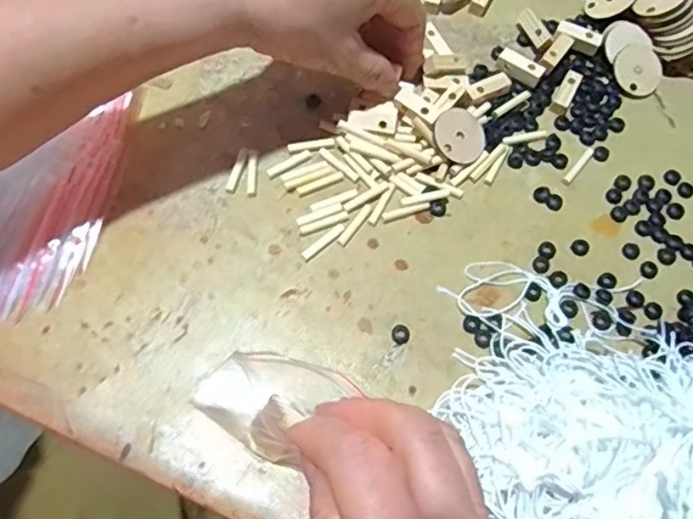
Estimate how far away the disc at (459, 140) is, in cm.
36.0
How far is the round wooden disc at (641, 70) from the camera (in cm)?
39.4
